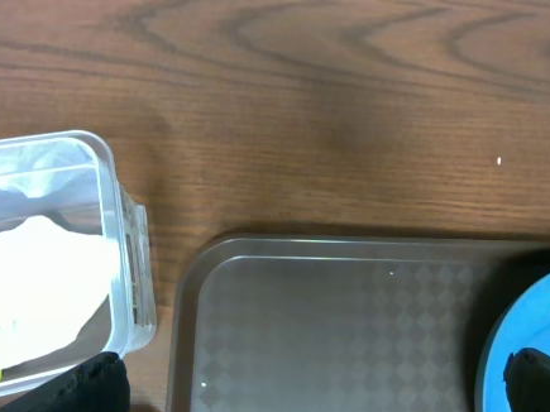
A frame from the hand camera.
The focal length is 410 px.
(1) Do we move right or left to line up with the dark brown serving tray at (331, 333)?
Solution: right
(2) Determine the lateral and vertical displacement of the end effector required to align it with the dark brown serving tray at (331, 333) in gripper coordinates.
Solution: right: 14mm, then down: 133mm
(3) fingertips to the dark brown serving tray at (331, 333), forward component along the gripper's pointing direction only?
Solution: 170mm
